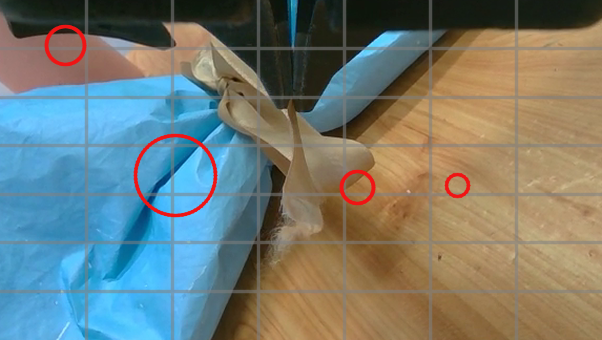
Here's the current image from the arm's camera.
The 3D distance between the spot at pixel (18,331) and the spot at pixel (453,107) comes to 228 millimeters.
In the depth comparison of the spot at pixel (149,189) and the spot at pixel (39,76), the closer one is the spot at pixel (149,189).
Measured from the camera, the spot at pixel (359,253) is 199 millimeters away.
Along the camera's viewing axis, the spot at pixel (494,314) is 148 millimeters out.
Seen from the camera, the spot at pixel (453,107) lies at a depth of 217 millimeters.
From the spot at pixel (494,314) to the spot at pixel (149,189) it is 164 millimeters.
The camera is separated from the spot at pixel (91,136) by 222 millimeters.
